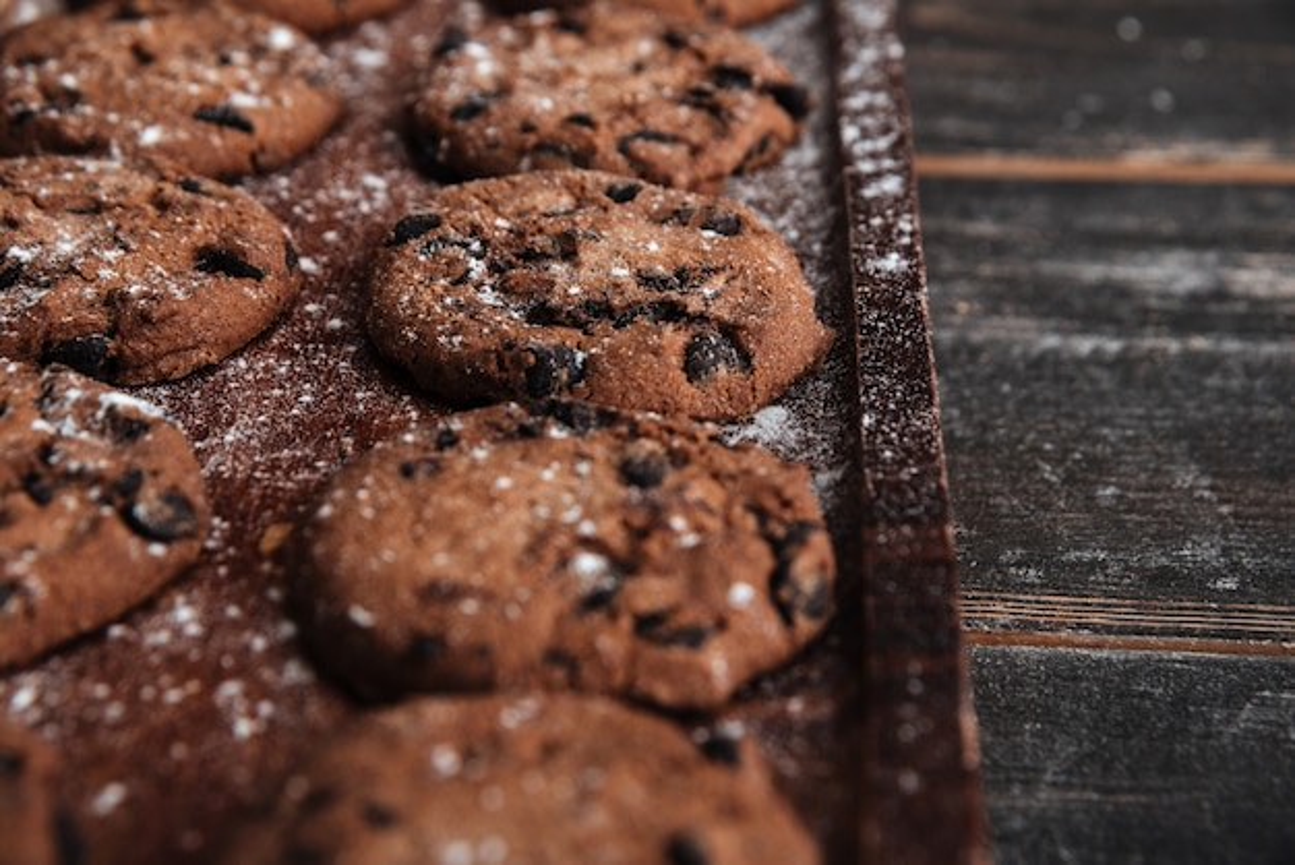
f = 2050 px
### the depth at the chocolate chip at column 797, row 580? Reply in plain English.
The chocolate chip at column 797, row 580 appears at a camera distance of 261 millimeters.

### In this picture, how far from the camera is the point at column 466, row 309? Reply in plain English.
From the look of it, the point at column 466, row 309 is 301 millimeters from the camera.

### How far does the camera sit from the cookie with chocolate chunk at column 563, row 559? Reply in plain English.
The distance from the camera to the cookie with chocolate chunk at column 563, row 559 is 261 millimeters.

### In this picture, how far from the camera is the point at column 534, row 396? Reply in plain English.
Seen from the camera, the point at column 534, row 396 lies at a depth of 292 millimeters.

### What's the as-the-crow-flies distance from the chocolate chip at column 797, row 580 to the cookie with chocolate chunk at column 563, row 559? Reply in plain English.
Measured in 3D, the distance from the chocolate chip at column 797, row 580 to the cookie with chocolate chunk at column 563, row 559 is 30 millimeters.

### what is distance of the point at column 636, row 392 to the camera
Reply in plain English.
Along the camera's viewing axis, the point at column 636, row 392 is 292 millimeters out.

